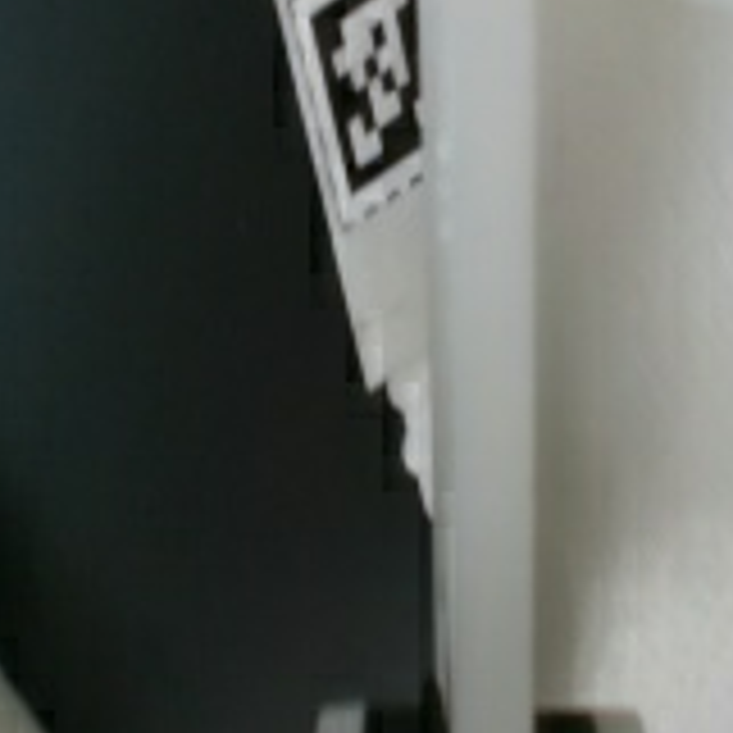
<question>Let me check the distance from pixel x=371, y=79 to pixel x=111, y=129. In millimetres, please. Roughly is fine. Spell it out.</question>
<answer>Sixty-two millimetres.</answer>
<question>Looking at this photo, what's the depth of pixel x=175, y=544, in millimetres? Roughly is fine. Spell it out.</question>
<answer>One hundred eighty-one millimetres.</answer>
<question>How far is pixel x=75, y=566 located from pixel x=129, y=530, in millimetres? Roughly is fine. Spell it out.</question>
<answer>Fourteen millimetres.</answer>
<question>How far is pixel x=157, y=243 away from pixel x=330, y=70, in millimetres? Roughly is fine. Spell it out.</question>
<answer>Fifty-three millimetres.</answer>
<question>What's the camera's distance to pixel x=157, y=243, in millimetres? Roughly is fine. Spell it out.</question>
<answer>One hundred sixty-eight millimetres.</answer>
